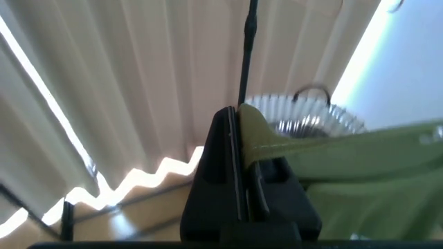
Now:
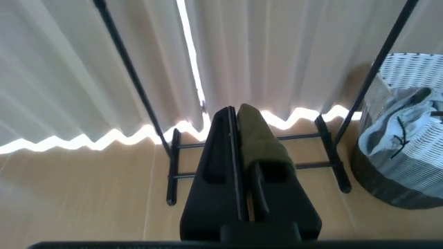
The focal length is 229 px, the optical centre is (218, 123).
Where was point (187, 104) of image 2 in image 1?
[72, 171]
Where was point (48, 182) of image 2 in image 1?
out of view
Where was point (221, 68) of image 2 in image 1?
[103, 130]
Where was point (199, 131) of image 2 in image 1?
[95, 197]
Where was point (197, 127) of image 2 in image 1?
[93, 193]
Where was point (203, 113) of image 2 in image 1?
[96, 178]
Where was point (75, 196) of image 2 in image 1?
out of view
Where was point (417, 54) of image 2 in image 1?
[270, 97]
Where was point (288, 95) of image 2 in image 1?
[180, 142]
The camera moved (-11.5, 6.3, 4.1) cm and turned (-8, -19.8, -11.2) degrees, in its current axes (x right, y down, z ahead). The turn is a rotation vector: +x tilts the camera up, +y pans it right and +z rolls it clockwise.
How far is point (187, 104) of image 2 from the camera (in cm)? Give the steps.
Same point in image 1: (72, 171)
Lens distortion: small
Without the rotation = (72, 171) rotated by (8, 19.8, 11.2) degrees = (164, 116)
Disparity in x = 164 - 187 = -23 px
Pixels from centre = 164 - 218 = -54 px
Depth = (focal length * move right - pixels from centre * move ahead) / disparity = (229 * (-11.5) - (-54) * 4.1) / (-23) = (-2633.5 - (-221.4)) / (-23) = -2412.1 / (-23) = 104.9 cm
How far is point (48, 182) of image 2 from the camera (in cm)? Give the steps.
Same point in image 1: out of view, so can't triangulate
Estimated depth ~ 110.9 cm
